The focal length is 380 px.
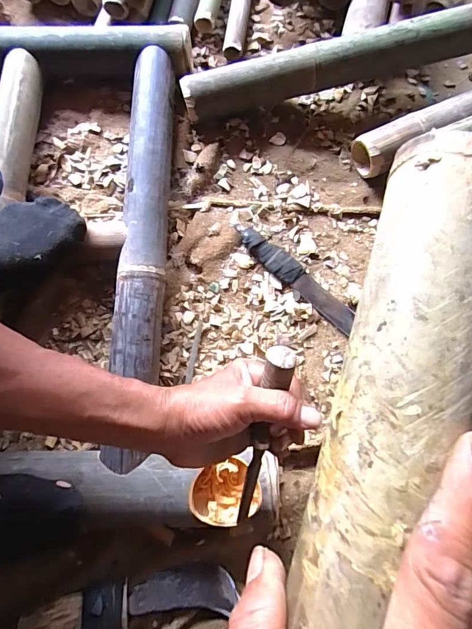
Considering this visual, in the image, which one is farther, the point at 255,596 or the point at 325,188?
the point at 325,188

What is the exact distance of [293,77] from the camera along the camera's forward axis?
52.1 centimetres

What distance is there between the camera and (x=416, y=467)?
16.5 centimetres

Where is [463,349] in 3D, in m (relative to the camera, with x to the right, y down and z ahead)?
(0.098, 0.014, 0.168)

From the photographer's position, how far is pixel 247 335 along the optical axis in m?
0.552

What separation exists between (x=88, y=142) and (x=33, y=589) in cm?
59.8

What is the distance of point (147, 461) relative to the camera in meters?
0.470

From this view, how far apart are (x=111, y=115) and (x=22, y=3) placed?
289mm

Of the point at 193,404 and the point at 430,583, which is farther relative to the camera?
the point at 193,404

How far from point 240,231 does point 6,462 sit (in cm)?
40.6

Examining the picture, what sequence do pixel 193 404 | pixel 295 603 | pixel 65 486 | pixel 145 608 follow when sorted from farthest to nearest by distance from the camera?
pixel 145 608 → pixel 65 486 → pixel 193 404 → pixel 295 603

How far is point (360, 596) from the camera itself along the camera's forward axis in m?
0.164

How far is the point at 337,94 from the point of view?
1.985ft

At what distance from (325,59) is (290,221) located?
24.9 cm

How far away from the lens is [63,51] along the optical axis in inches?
21.19

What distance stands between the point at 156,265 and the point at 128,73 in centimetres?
33.8

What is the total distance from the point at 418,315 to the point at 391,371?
0.092 ft

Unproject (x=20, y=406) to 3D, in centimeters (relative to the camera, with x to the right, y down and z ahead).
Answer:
(-15.8, 6.4, 29.3)

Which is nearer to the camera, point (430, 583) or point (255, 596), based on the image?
point (430, 583)

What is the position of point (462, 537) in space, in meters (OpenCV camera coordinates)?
(0.078, 0.075, 0.146)

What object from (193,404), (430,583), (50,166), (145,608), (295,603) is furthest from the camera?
(50,166)

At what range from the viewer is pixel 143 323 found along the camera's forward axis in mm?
483

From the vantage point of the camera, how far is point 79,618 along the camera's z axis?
1.514 ft
